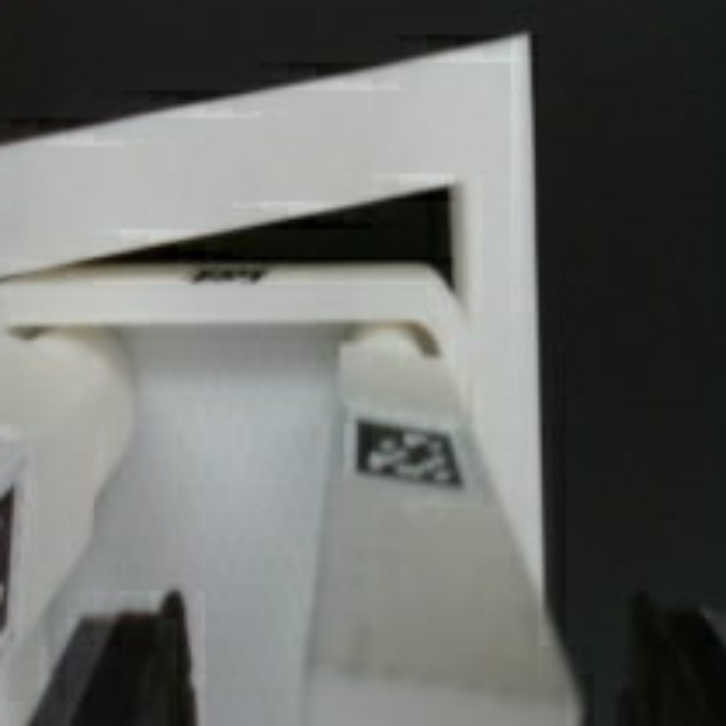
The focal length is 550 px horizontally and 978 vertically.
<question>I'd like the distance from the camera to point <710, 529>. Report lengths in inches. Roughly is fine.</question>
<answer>8</answer>
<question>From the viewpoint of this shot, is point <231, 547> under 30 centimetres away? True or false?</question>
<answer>true</answer>
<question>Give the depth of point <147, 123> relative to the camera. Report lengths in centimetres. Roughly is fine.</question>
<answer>15</answer>
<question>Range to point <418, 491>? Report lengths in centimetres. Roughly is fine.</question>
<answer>9</answer>
